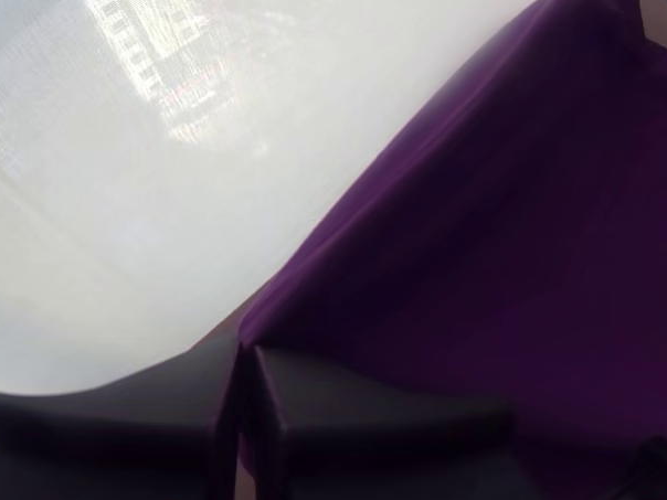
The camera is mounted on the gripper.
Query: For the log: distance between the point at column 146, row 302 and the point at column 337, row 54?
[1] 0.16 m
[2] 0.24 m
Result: 2
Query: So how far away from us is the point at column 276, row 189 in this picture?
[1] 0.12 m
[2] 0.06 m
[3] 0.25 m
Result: 3
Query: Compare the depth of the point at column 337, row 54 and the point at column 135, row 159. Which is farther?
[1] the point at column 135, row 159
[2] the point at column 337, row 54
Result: 2
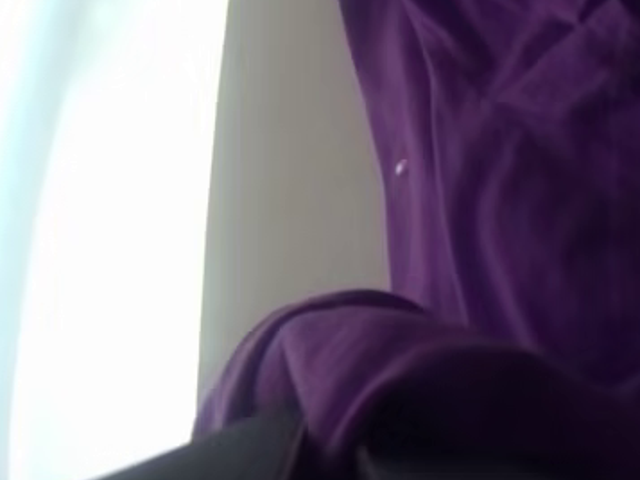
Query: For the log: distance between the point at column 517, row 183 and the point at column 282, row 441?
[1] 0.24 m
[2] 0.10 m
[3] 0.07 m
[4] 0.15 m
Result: 4
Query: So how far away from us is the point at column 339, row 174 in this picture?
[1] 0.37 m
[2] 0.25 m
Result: 1
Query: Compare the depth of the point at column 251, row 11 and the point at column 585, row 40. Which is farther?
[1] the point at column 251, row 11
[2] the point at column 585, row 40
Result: 1
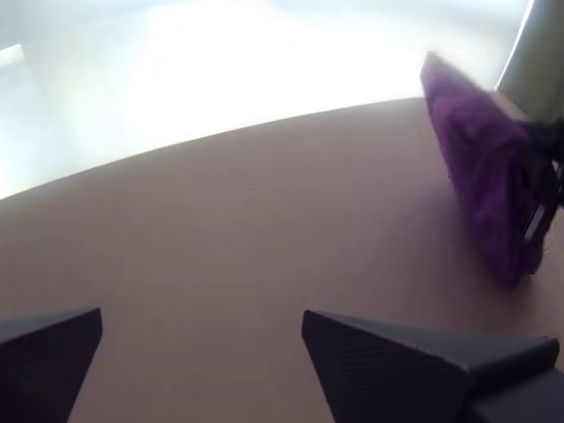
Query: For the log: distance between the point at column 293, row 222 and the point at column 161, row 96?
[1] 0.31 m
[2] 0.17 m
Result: 1
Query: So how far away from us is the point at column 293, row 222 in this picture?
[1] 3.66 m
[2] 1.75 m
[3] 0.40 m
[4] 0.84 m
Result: 3
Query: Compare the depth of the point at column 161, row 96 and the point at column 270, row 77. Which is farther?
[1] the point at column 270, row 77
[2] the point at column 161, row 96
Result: 1
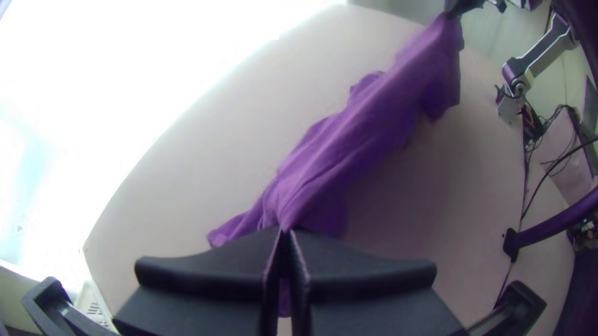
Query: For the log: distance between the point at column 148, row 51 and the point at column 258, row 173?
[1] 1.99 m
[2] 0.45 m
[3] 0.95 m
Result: 2
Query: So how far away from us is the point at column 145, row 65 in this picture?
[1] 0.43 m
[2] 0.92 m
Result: 1
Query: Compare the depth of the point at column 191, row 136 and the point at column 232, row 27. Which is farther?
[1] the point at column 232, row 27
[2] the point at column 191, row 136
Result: 1
